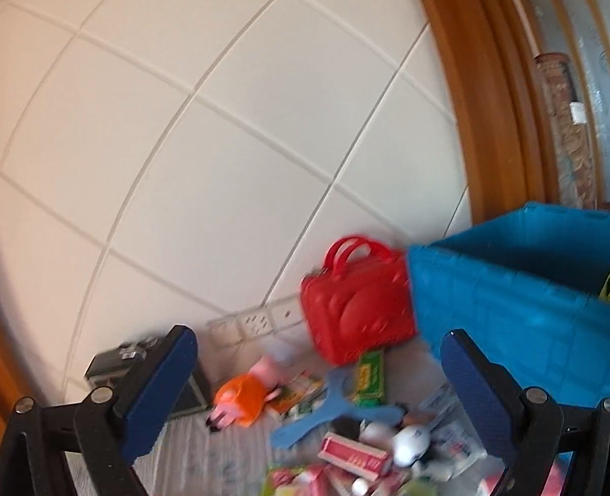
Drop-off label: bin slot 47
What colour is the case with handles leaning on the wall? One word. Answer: Red
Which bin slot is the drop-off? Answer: The drop-off is bin slot 47.
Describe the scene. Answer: A gripper with two dark fingers faces a pile of toys, packets and small boxes on the floor. Behind them are a white panelled wall with sockets, a dark case and a red case with handles. A large blue bin stands on the right, next to wooden trim.
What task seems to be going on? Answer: The gripper seems to be picking up scattered items, perhaps to put them in a bin.
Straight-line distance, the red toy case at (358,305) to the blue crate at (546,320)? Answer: I'd say 436 millimeters.
